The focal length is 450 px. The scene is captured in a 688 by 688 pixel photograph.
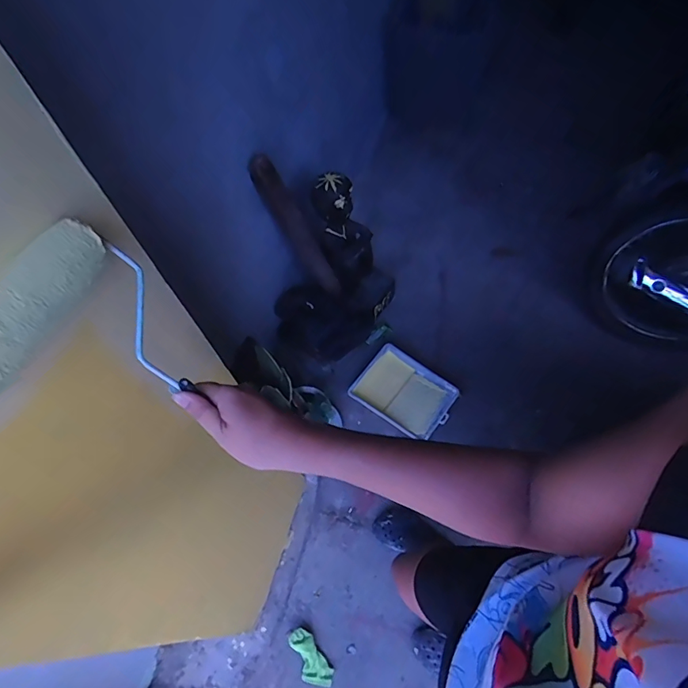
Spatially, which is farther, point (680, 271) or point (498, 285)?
point (498, 285)

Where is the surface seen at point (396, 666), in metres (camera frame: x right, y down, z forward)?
(0.150, 0.921, 1.297)

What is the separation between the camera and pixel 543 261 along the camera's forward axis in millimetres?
1744

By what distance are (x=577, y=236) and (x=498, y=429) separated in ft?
2.46

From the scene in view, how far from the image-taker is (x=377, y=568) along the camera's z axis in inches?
56.79

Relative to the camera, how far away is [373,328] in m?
1.70

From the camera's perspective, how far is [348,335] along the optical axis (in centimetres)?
164.6

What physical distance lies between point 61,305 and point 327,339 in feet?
3.99

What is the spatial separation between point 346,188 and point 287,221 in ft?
0.69

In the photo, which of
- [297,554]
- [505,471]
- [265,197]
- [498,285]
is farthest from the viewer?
[498,285]

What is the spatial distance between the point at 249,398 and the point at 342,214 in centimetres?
107.4

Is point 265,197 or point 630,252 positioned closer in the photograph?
point 265,197

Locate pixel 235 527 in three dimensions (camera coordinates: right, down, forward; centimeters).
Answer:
(-33.2, 56.0, 138.8)

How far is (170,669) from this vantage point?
1.34 meters

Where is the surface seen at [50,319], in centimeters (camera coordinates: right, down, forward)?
(-24.6, -2.1, 38.0)

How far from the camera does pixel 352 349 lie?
5.442ft

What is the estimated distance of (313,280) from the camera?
1.56 m

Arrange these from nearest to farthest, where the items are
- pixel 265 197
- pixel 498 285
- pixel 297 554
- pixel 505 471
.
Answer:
pixel 505 471
pixel 265 197
pixel 297 554
pixel 498 285

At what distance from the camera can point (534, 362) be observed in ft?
5.99

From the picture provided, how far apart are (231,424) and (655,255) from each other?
1512 millimetres

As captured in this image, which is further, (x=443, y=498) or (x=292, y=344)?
(x=292, y=344)

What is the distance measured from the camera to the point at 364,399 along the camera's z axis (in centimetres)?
158.1

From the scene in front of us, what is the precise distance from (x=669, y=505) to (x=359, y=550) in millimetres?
1342
